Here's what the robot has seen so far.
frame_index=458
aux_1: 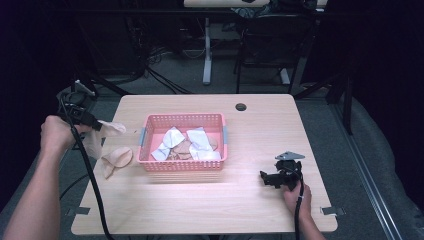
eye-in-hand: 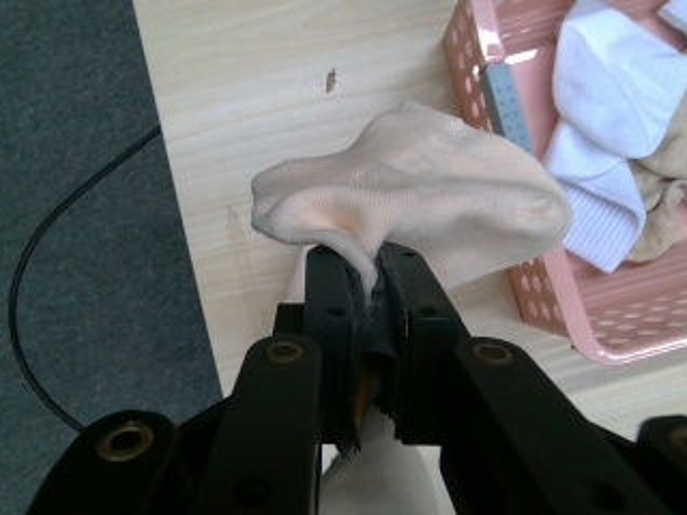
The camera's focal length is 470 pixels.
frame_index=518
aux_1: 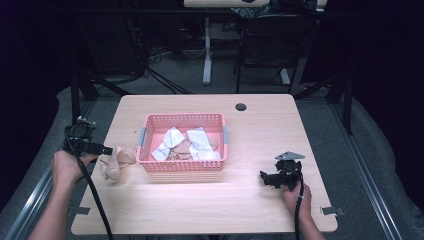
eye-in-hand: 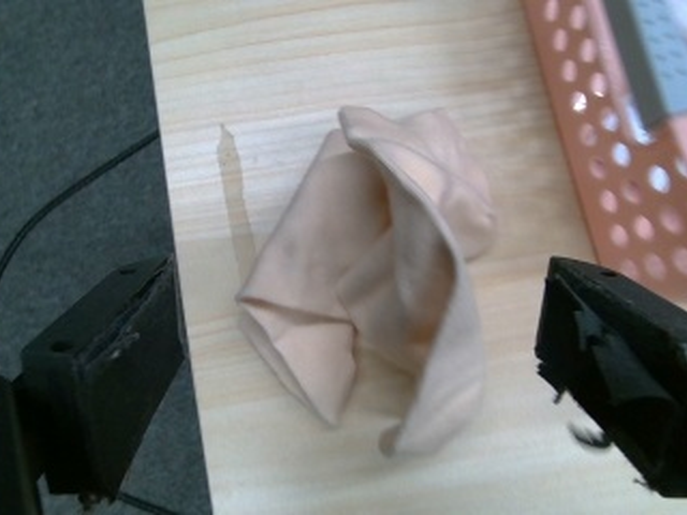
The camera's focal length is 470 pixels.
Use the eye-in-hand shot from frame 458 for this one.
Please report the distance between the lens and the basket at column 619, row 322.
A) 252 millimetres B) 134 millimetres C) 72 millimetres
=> A)
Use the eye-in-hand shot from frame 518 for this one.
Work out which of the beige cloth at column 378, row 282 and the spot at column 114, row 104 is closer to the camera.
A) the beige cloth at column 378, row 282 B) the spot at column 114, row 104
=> A)
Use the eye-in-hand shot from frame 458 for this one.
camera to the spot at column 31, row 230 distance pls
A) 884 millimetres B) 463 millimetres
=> A)
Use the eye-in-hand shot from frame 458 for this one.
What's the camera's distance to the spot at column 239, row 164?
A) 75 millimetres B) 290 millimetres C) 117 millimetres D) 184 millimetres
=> B)
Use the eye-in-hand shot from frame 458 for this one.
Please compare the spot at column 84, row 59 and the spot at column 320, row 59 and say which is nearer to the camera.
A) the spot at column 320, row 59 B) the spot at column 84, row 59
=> A)
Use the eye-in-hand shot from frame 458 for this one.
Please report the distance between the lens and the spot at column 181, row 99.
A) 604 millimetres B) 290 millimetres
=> B)
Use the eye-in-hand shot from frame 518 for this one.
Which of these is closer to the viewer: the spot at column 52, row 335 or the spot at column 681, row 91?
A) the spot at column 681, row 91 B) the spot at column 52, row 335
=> B)
